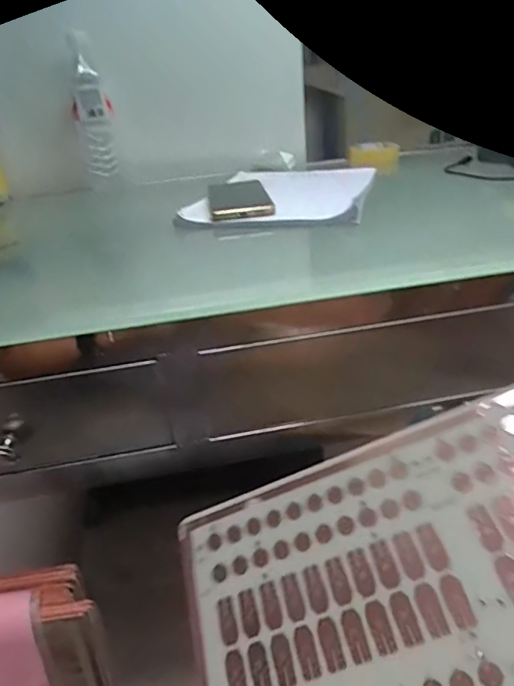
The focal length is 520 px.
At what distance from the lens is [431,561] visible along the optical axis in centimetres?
23.3

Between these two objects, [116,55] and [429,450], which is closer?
[429,450]

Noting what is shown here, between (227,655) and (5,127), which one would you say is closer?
(227,655)

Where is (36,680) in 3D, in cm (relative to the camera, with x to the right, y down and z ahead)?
(-18.5, 28.3, 43.3)

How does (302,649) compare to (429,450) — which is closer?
(302,649)

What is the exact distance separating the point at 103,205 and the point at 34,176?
0.163 m

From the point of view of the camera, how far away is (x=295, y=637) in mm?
237

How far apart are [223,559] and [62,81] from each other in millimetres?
994

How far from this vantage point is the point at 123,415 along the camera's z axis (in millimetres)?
503

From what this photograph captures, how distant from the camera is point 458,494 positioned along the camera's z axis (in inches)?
9.65

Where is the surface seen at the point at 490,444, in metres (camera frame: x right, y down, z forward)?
(0.115, 0.050, 0.253)

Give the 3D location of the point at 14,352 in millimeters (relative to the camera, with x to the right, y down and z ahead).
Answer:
(-190, 7, 404)

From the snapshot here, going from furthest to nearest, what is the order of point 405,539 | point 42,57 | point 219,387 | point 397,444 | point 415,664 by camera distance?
point 42,57
point 219,387
point 397,444
point 405,539
point 415,664

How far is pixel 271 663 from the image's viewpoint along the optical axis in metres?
0.235

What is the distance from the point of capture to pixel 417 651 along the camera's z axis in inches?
8.50

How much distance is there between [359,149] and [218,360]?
551 mm

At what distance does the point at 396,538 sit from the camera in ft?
0.807

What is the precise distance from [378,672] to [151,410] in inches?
14.00

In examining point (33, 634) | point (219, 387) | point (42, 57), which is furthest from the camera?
point (42, 57)

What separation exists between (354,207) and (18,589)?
0.482 metres

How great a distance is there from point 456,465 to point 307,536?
82mm

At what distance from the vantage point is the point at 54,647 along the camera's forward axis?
0.435 metres

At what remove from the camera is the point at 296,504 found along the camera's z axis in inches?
10.79
